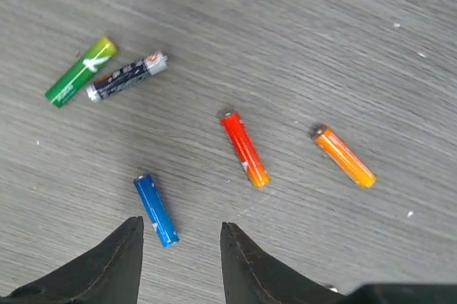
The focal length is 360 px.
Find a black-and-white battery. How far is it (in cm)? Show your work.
Position in the image: (128, 75)
Edge pixels: (88, 95), (166, 56)
Size in pixels = √((166 - 88)² + (95 - 56)²) = 87 px
Physical size ≈ 4.3 cm
Distance = focal length × physical size / size in pixels = 360 × 4.3 / 87 = 17.8 cm
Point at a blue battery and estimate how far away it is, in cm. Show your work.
Position in the image: (144, 184)
Edge pixels: (140, 175), (172, 245)
Size in pixels = √((172 - 140)² + (245 - 175)²) = 77 px
Physical size ≈ 4.3 cm
Distance = focal length × physical size / size in pixels = 360 × 4.3 / 77 = 20.1 cm
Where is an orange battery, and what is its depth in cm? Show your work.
Position in the image: (251, 161)
Edge pixels: (227, 113), (262, 185)
Size in pixels = √((262 - 227)² + (185 - 113)²) = 80 px
Physical size ≈ 4.3 cm
Distance = focal length × physical size / size in pixels = 360 × 4.3 / 80 = 19.4 cm
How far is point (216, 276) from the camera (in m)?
0.22
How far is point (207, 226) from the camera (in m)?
0.21
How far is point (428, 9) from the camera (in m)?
0.18
